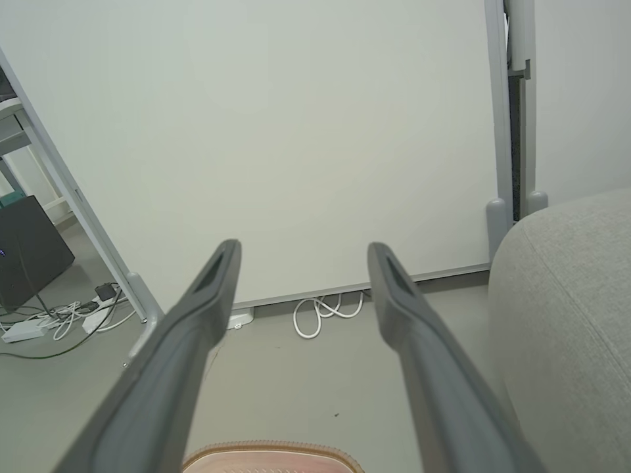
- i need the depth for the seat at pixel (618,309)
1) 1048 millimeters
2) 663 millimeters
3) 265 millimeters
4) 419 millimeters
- 3)
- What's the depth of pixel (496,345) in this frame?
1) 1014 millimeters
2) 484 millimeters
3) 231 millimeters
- 2)
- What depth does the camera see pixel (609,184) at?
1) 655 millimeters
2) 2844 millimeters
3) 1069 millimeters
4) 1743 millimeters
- 1)
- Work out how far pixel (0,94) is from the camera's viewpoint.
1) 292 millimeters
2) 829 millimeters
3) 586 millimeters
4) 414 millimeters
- 2)
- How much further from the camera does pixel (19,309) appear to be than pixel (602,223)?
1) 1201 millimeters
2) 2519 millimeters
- 1)
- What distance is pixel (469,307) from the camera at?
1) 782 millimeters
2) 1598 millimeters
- 1)
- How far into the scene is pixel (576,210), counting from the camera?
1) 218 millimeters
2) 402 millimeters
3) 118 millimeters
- 2)
